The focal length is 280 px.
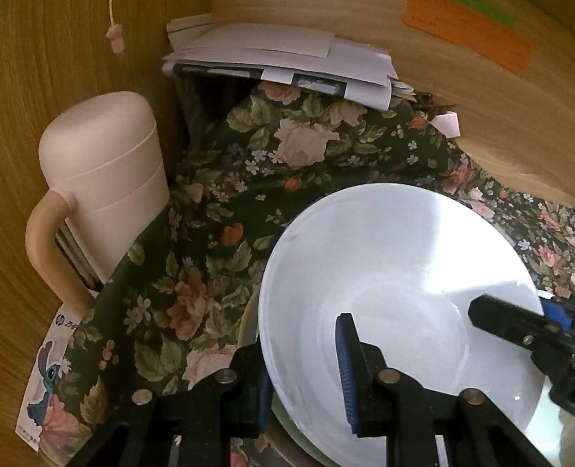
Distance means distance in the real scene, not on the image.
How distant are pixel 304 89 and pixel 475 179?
0.292m

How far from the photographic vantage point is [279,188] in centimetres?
28.7

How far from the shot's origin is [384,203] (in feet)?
0.464

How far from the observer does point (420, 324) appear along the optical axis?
0.123 m

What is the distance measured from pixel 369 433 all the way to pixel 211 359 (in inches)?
4.65

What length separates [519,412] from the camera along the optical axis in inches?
2.92

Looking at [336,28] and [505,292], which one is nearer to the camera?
[505,292]

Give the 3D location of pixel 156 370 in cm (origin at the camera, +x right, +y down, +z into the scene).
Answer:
(-8.6, 8.6, 15.1)

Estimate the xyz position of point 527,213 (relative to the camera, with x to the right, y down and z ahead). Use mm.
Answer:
(416, -44, 355)

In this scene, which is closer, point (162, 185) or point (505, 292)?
point (505, 292)

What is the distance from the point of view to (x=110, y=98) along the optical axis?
12.1cm

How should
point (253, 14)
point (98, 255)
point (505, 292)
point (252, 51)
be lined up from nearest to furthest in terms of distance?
point (505, 292)
point (98, 255)
point (252, 51)
point (253, 14)

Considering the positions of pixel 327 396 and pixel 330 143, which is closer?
pixel 327 396

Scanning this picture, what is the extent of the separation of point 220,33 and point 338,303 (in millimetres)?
325

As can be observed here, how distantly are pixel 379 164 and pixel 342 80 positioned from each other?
0.368 feet

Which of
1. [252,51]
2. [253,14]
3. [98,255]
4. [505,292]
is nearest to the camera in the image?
[505,292]

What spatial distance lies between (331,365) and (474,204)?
332mm

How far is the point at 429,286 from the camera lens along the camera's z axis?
135mm

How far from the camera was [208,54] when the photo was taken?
21.4 centimetres

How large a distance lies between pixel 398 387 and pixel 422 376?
0.196 ft

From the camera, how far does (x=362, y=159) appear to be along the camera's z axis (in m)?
0.276

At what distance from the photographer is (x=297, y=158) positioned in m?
0.265

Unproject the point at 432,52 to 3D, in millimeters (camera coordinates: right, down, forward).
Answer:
(193, -256, 289)
